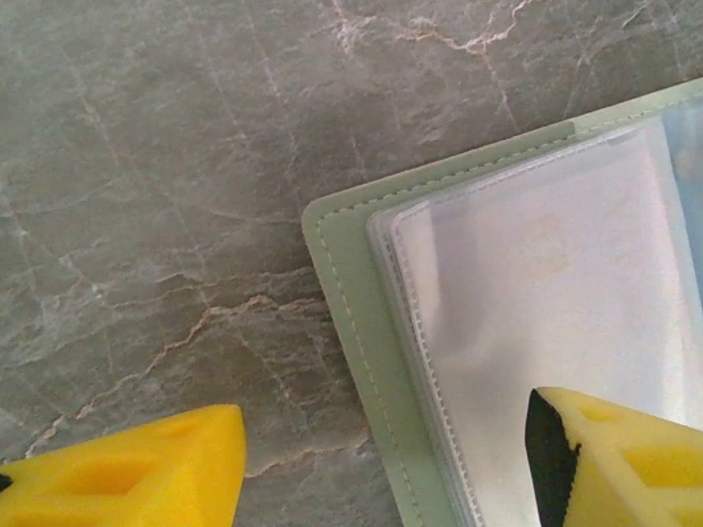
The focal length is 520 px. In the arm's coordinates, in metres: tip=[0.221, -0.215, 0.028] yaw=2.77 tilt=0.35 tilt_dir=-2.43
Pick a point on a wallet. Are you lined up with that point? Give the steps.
Wallet: pixel (612, 255)
Spot straight below the gripper: (371, 375)
Gap right in the image ≈ 0.050 m
Gap up in the image ≈ 0.025 m
Image right, in the arm's axes = (cos(yaw), sin(yaw)) = (cos(2.77), sin(2.77)) = (-0.932, 0.363)
Image up, in the arm's axes = (-sin(yaw), cos(yaw)) = (-0.363, -0.932)
Move = gap right · image right + gap up · image up = 0.050 · (-0.932, 0.363) + 0.025 · (-0.363, -0.932) = (-0.056, -0.005) m
Goal = tip + move = (0.221, -0.215) + (-0.056, -0.005) = (0.165, -0.220) m
Length of the move = √((-0.056)² + (-0.005)²) = 0.056 m
Lined up (within 0.02 m)? 0.056 ≥ 0.02, so no
